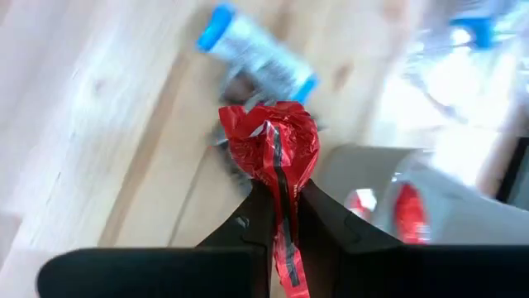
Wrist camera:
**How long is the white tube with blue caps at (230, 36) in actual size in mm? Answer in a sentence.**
The actual length of the white tube with blue caps at (230, 36) is close to 90mm.

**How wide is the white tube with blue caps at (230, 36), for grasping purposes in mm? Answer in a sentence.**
To fit around the white tube with blue caps at (230, 36), the fingers should spread 32mm.

